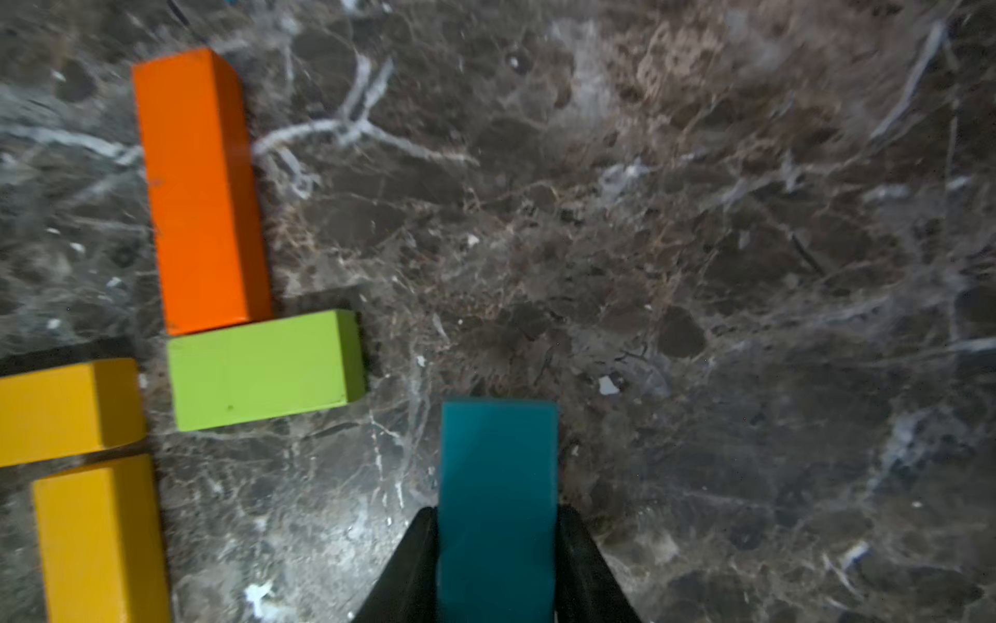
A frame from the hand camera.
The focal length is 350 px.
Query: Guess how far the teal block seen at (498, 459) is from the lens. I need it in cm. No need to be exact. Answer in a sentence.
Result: Relative to the camera, the teal block seen at (498, 459) sits at a depth of 9 cm.
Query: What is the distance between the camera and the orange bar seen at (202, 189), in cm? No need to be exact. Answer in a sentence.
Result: The distance from the camera to the orange bar seen at (202, 189) is 12 cm.
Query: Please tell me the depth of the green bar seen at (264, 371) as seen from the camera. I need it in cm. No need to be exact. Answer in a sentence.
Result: Seen from the camera, the green bar seen at (264, 371) lies at a depth of 12 cm.
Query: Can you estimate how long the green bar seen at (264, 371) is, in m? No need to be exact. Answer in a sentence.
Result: The actual length of the green bar seen at (264, 371) is close to 0.06 m.
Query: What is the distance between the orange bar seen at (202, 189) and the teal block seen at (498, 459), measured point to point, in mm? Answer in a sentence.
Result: The orange bar seen at (202, 189) and the teal block seen at (498, 459) sit about 129 mm from each other.
